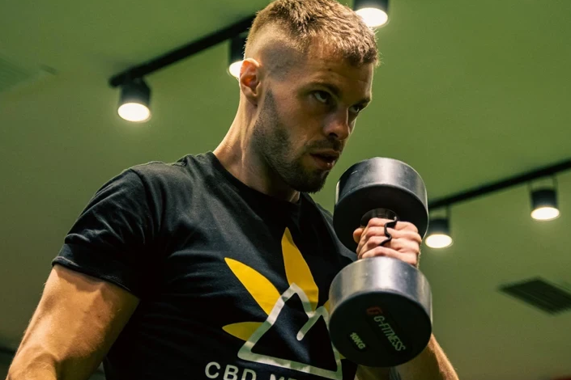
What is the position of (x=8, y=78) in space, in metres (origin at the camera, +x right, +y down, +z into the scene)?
(-1.28, -0.52, 3.89)

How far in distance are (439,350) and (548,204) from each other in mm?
3191

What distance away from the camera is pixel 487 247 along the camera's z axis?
5.51m

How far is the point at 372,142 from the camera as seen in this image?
4.30 m

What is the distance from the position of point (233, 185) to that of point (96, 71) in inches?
99.8

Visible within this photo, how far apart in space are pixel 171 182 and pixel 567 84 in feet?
9.20

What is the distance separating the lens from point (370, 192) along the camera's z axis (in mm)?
1405

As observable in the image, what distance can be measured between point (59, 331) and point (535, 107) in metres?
3.15

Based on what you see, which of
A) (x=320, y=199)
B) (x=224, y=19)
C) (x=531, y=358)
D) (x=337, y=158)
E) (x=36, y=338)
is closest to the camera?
(x=36, y=338)

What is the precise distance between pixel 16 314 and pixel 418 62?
16.3ft

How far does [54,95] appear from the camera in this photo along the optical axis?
3999 mm

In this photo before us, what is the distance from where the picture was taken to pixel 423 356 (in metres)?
1.39

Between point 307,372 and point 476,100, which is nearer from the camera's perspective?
point 307,372

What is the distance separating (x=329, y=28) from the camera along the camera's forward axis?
4.81 feet

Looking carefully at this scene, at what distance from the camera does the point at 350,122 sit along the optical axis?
4.91 feet

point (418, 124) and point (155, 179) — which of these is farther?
point (418, 124)

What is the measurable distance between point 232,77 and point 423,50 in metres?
0.87

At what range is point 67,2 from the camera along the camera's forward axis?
11.1ft

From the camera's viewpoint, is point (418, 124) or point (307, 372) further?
point (418, 124)

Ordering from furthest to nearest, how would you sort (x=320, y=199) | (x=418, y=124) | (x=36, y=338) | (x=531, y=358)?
1. (x=531, y=358)
2. (x=320, y=199)
3. (x=418, y=124)
4. (x=36, y=338)

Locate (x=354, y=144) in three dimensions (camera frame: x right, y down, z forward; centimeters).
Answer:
(36, -24, 431)

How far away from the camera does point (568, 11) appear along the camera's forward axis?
3240mm

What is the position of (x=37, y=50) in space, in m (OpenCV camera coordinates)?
(-1.09, -0.61, 3.68)
